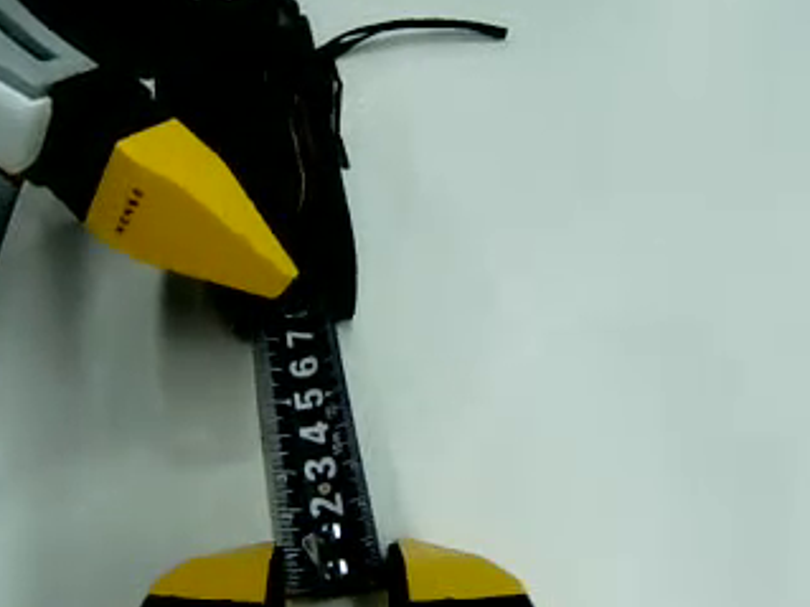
(1) Wider than 10 millimetres? I mean the dark numbered blade seen at [316, 425]. Answer yes or no.
Solution: yes
(2) What distance is the dark numbered blade seen at [316, 425] from the camera at in mm?
Solution: 136 millimetres or so.
